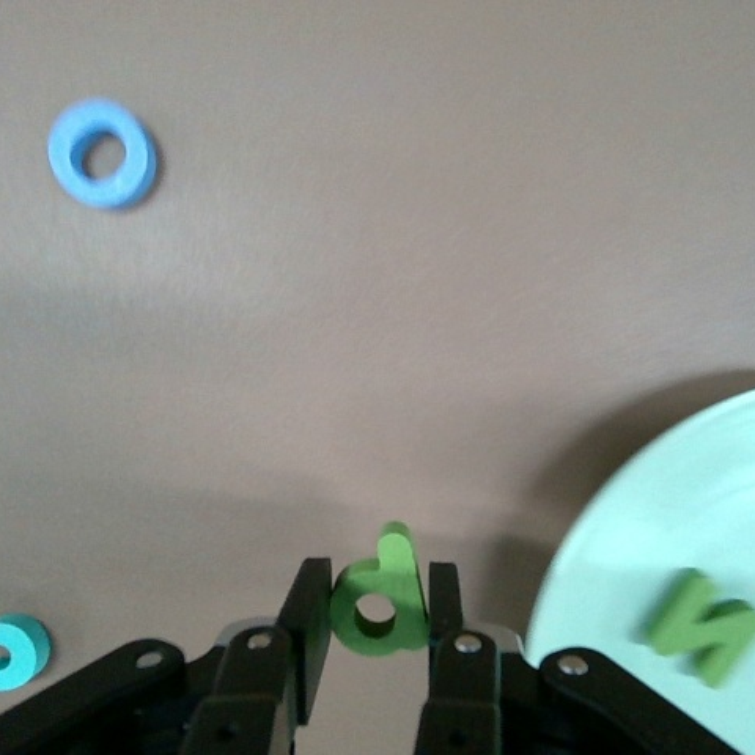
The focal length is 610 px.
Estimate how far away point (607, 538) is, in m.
0.201
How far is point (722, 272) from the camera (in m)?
0.208
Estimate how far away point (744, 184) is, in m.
0.205
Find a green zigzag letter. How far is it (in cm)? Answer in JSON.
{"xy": [703, 628], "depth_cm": 20.5}
